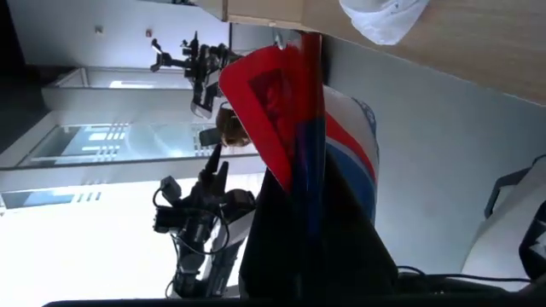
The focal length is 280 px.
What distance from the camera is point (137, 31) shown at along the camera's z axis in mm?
4094

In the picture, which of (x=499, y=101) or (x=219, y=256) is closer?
(x=219, y=256)

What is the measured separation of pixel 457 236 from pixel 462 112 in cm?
52.9

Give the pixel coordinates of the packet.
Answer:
(294, 111)

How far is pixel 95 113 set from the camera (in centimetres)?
381.8

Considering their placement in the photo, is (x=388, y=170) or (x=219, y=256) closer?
(x=219, y=256)

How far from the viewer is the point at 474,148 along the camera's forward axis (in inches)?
43.17

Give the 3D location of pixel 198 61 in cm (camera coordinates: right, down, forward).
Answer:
(-50.1, -61.1, 189.8)

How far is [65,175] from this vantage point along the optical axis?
2.82 meters

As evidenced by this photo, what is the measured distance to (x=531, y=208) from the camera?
72.8 centimetres

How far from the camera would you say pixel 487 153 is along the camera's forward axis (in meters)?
1.05

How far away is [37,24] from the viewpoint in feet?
12.33

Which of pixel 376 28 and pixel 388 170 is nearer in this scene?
pixel 376 28

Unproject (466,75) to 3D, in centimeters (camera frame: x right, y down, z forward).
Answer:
(28.0, -10.9, 39.7)

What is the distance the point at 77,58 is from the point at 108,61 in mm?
414

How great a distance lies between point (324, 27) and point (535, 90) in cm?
54.6

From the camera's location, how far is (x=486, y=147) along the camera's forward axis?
41.33 inches

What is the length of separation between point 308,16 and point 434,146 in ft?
2.82
